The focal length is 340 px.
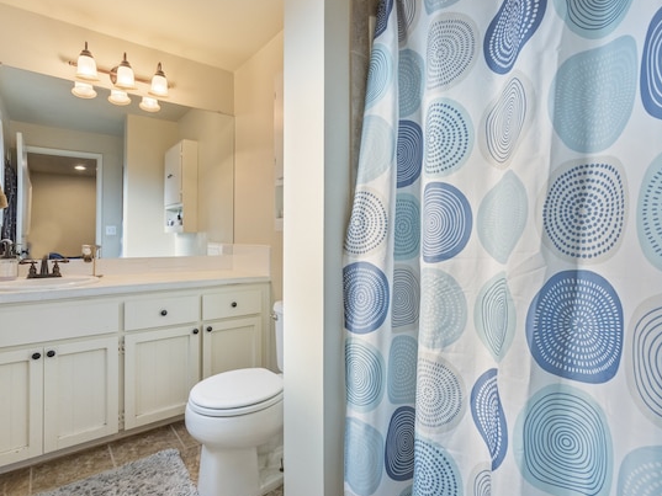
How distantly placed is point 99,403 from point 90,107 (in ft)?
5.76

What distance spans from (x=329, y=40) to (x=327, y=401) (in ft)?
3.29

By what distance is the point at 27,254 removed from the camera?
187cm

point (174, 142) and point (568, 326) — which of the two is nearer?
point (568, 326)

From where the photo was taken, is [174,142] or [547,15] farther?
[174,142]

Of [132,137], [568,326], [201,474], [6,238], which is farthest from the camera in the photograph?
[132,137]

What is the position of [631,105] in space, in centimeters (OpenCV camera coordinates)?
(49, -23, 57)

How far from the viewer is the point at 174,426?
1.95m

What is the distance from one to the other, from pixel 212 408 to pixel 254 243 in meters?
1.25

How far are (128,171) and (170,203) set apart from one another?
33 cm

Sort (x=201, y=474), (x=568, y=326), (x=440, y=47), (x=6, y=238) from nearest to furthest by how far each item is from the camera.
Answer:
1. (x=568, y=326)
2. (x=440, y=47)
3. (x=201, y=474)
4. (x=6, y=238)

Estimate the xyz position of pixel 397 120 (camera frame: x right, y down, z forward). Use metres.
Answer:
(0.18, -0.35, 0.92)

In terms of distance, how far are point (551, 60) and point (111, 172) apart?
2.40 m

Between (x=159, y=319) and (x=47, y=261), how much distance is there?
78cm

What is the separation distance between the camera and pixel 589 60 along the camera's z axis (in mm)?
629

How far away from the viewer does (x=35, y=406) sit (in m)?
1.48

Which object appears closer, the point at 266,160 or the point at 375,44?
the point at 375,44

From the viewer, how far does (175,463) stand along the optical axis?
5.33 ft

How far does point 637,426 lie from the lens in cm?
56

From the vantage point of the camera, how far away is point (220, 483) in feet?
4.46

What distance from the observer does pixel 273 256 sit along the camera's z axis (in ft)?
7.17

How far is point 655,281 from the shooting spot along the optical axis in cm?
55

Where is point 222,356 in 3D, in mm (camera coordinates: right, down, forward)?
(-675, 670, 2060)
